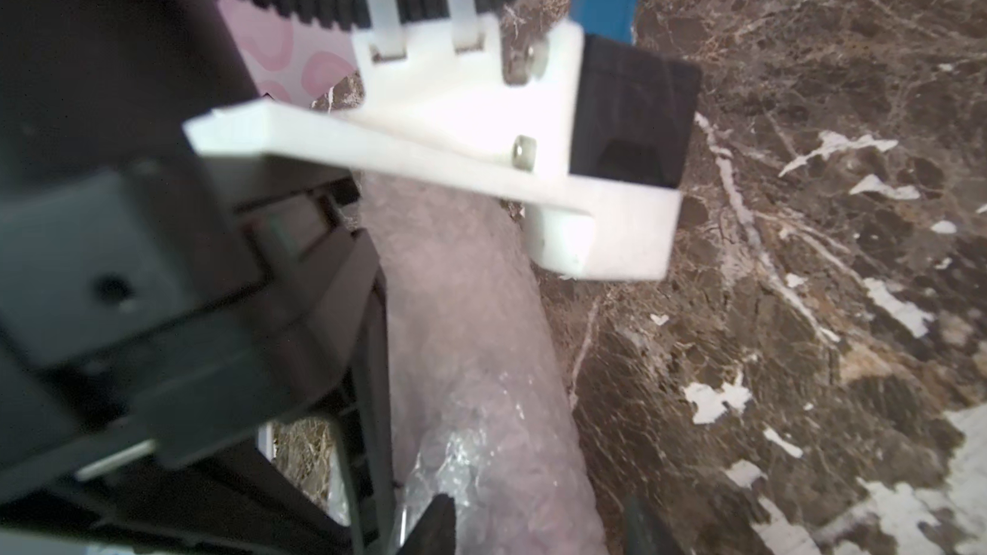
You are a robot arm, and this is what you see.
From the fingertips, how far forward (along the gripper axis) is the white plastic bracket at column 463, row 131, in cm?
2.5 cm
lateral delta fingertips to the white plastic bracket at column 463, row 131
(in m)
0.016 m left
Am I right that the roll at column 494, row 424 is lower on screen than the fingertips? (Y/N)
N
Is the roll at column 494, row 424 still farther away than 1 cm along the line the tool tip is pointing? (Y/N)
Y
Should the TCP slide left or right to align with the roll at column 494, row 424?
Left
